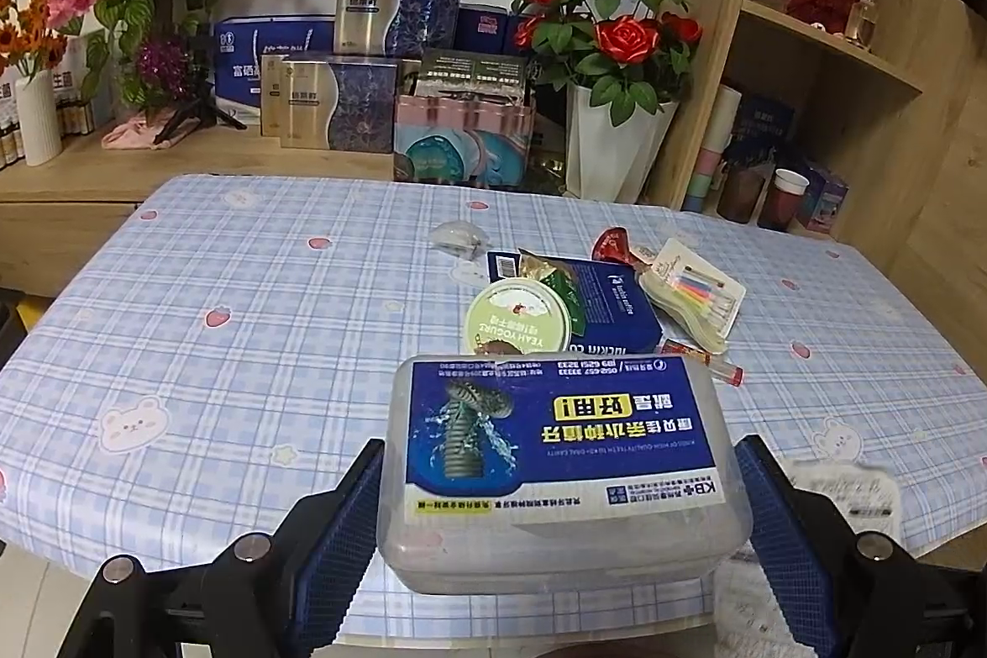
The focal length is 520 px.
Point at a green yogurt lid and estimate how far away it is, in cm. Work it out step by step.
Location: (517, 318)
Endpoints: (464, 316), (568, 314)
Apparent size = √((568 - 464)² + (316 - 314)²) = 104 px
Actual size ≈ 8.4 cm
Distance from the camera = focal length · actual size / apparent size = 520 · 8.4 / 104 = 42.0 cm
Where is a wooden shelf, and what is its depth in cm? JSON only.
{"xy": [833, 40], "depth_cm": 64.0}
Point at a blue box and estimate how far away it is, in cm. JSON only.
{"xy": [611, 305], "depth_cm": 47.2}
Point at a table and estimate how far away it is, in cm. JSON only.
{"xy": [228, 334], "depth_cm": 38.8}
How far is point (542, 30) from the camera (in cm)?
63.1
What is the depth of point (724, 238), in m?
0.765
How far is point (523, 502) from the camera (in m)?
0.096
